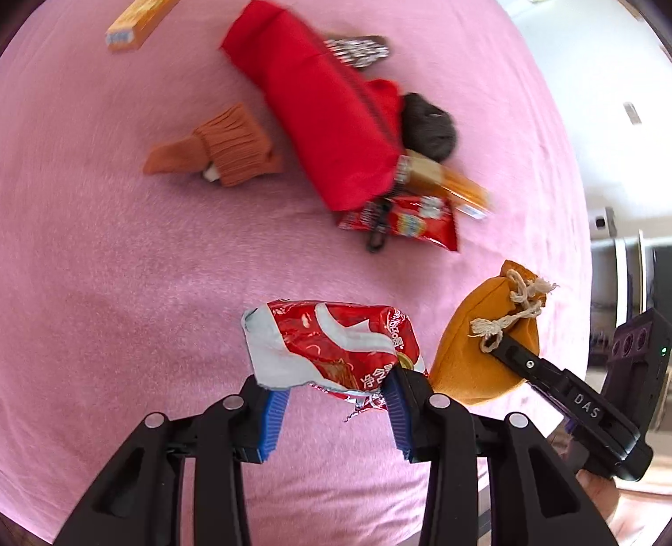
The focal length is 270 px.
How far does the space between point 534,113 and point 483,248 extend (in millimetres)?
457

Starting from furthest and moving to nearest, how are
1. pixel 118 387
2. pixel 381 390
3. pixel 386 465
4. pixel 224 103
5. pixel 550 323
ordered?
pixel 550 323
pixel 386 465
pixel 224 103
pixel 118 387
pixel 381 390

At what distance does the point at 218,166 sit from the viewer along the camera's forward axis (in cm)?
13.9

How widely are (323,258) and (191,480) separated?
7.61 inches

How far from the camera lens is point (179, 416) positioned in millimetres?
139

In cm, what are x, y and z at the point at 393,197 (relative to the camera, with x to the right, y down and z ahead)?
(4.0, -5.3, 18.3)

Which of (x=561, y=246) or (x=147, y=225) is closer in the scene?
(x=147, y=225)

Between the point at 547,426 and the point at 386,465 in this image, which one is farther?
the point at 547,426

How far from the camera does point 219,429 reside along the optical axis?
5.8 centimetres

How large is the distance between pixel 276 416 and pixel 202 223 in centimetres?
13.0

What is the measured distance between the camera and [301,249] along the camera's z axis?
7.20 inches

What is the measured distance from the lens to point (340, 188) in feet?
0.498

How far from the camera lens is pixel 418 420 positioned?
0.067 metres

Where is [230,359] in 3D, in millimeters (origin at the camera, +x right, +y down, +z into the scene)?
(-68, 55, 159)

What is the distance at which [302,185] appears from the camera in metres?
0.185

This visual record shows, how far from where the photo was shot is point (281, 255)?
17.7 centimetres

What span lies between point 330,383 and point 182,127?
0.192m

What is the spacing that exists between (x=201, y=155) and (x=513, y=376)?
24.6cm

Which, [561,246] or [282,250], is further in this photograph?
[561,246]

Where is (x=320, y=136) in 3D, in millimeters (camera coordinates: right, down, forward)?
(-9, -78, 141)

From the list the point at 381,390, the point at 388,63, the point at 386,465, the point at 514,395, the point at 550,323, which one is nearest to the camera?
the point at 381,390

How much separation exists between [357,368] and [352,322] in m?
0.017

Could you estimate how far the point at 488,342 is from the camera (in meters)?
0.157
